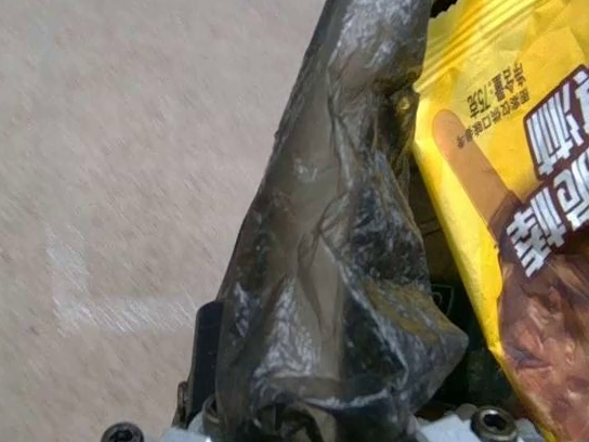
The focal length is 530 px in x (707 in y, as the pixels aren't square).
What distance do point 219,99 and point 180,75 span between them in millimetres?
83

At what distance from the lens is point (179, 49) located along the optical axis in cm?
105.0

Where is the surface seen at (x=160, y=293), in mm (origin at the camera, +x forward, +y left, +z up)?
(692, 180, -72)

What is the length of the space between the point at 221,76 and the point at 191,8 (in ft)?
0.633

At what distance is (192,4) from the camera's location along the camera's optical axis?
1.173 meters

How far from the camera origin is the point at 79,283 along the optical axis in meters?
0.653

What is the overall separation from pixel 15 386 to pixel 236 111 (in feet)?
1.886

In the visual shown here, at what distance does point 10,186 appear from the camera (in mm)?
698

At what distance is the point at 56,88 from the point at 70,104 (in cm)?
3.7

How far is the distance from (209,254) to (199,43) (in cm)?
45.5

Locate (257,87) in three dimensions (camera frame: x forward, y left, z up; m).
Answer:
(1.073, 0.078, 0.202)

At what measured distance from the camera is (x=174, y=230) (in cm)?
76.9

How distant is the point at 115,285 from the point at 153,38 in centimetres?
49.8

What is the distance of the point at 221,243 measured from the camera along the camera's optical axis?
78.8 cm

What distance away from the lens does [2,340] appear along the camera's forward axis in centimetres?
56.9

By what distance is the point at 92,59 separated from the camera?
930 millimetres

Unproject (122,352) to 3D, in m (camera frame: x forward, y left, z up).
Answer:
(0.618, 0.209, -0.120)

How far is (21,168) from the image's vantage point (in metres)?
0.724
